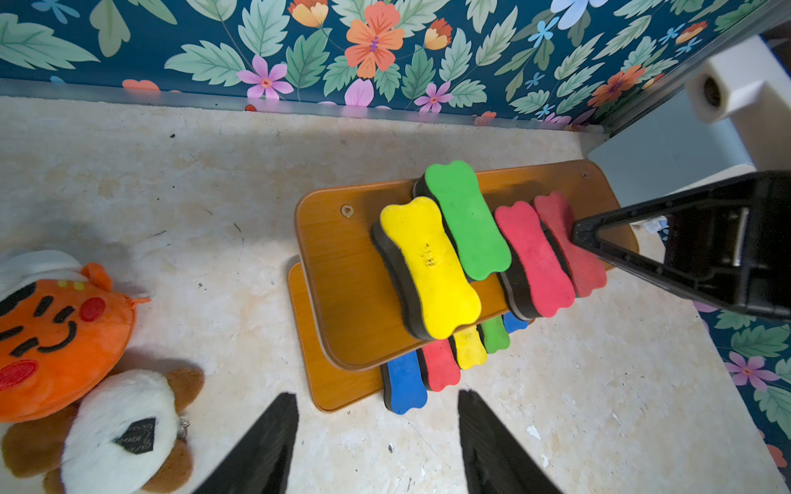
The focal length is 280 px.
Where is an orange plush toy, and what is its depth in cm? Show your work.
Location: (67, 321)
Edges: (74, 259), (74, 401)
Size in pixels = 401 - 259 = 142 px
True size ≈ 9.3 cm
Distance from the camera = focal length × true size / size in pixels = 280 × 9.3 / 142 = 18.3 cm
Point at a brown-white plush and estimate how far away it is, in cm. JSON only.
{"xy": [108, 446], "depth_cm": 17.5}
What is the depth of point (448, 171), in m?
0.174
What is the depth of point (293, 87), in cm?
35.4
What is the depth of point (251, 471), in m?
0.062
